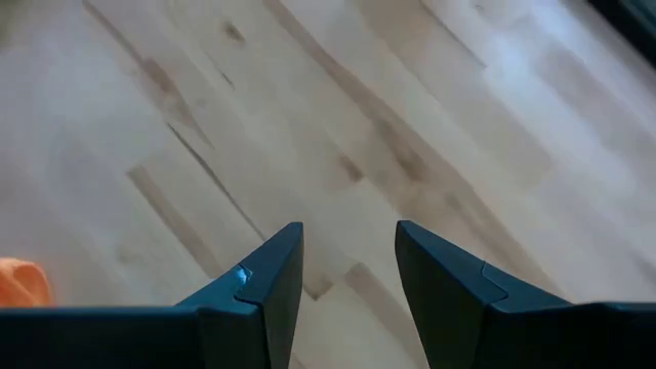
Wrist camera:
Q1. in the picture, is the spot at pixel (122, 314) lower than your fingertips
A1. yes

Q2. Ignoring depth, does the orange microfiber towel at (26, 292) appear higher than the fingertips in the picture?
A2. no

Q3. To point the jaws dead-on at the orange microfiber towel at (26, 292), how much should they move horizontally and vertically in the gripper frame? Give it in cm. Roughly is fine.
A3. left: 19 cm; down: 8 cm

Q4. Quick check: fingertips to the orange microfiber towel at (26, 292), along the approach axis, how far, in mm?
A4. 69 mm

